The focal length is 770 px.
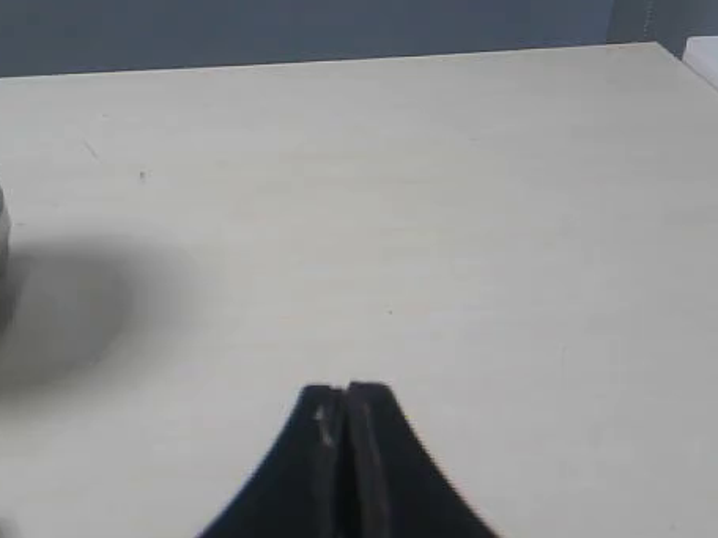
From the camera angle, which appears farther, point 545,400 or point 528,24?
point 528,24

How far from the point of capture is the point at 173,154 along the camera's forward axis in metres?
0.538

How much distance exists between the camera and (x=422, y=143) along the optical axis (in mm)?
548

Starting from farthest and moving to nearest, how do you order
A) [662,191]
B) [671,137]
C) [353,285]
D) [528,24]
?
[528,24] > [671,137] > [662,191] > [353,285]

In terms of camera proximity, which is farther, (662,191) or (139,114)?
(139,114)

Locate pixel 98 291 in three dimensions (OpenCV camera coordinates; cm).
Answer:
(-14.0, 1.2, 41.9)

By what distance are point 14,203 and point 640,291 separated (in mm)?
376

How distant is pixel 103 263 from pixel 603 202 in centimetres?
30.3

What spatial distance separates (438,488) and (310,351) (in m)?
0.296

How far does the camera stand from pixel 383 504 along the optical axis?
83mm

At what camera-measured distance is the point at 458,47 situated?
96.6cm

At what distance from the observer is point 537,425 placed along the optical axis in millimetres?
344

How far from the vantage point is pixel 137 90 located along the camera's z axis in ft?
2.040

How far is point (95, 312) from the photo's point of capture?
1.331ft

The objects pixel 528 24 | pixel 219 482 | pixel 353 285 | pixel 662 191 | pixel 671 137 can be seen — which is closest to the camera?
pixel 219 482

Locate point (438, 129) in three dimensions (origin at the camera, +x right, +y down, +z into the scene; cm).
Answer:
(5.8, -10.2, 56.5)

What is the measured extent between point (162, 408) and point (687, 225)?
0.317 metres

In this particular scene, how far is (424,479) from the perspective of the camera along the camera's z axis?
0.291 ft

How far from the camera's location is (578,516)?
0.309m

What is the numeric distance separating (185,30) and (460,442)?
0.687 meters

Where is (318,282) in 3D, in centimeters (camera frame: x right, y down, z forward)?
(-2.2, 0.7, 42.4)

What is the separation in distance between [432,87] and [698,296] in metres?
0.290
